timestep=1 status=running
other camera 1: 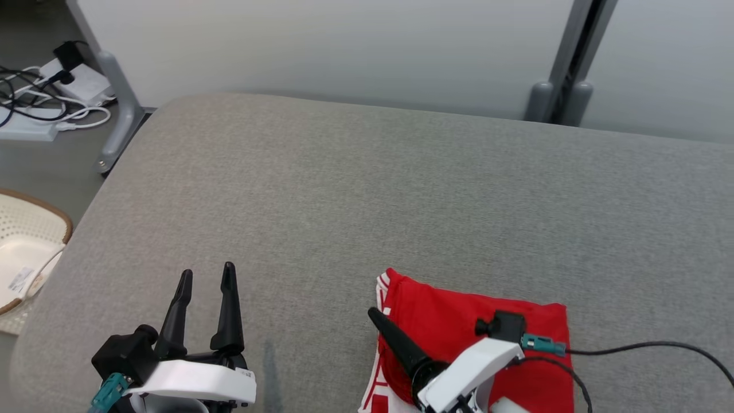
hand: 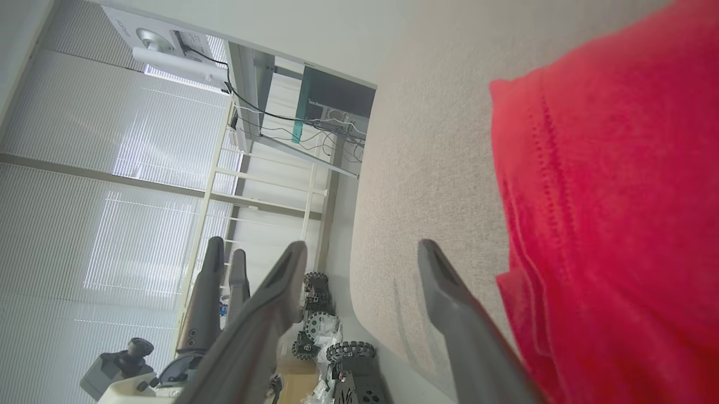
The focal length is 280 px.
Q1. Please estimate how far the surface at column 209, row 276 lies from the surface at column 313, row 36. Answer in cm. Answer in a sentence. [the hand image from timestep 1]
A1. The direct distance between the surface at column 209, row 276 and the surface at column 313, row 36 works out to 80.0 centimeters.

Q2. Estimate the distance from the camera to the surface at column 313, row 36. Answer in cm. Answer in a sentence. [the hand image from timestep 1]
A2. The surface at column 313, row 36 is at a depth of 79.6 centimeters.

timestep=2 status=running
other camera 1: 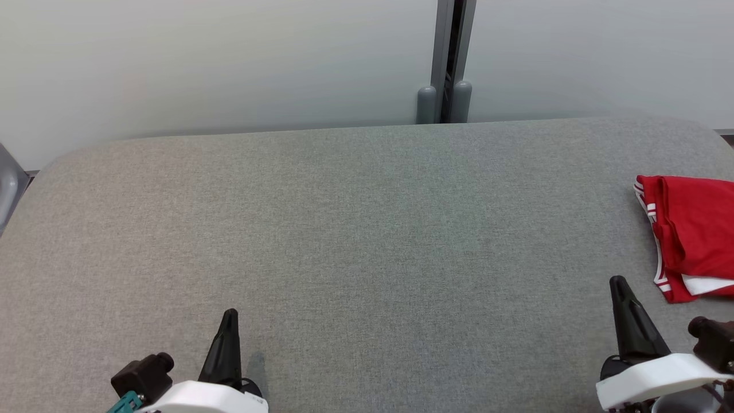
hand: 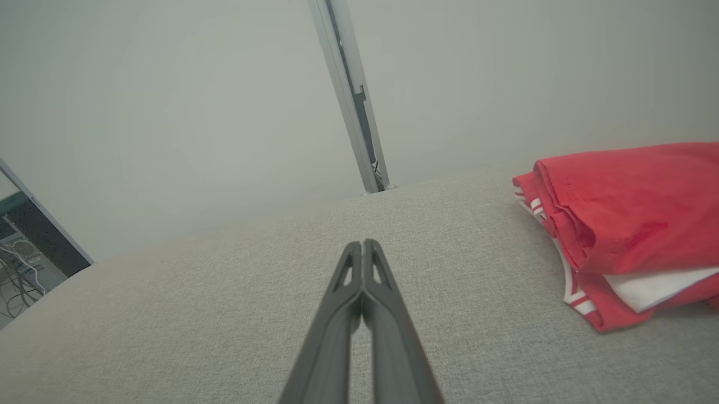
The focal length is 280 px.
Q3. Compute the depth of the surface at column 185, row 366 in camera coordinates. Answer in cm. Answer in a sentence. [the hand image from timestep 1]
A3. The depth of the surface at column 185, row 366 is 17.2 centimeters.

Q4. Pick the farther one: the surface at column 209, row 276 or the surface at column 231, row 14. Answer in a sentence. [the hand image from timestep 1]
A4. Ranking the surface at column 209, row 276 and the surface at column 231, row 14 by depth, the farther comes out as the surface at column 231, row 14.

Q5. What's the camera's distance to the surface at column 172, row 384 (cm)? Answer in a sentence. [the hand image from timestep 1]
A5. The distance from the camera to the surface at column 172, row 384 comes out to 16.6 centimeters.

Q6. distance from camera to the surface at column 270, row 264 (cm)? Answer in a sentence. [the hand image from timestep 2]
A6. The depth at the surface at column 270, row 264 is 34.6 centimeters.

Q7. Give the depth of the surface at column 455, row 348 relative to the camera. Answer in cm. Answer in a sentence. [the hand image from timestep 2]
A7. The surface at column 455, row 348 appears at a camera distance of 19.4 centimeters.

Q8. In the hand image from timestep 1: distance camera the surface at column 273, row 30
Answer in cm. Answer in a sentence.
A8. From where the picture was taken, the surface at column 273, row 30 is about 78.9 centimeters away.

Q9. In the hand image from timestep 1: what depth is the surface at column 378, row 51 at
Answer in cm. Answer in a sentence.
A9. The surface at column 378, row 51 lies at roughly 82.8 centimeters from the camera.

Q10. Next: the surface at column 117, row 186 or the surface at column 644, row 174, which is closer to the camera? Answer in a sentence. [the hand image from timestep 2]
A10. Between the surface at column 117, row 186 and the surface at column 644, row 174, the lens is nearest to the surface at column 644, row 174.

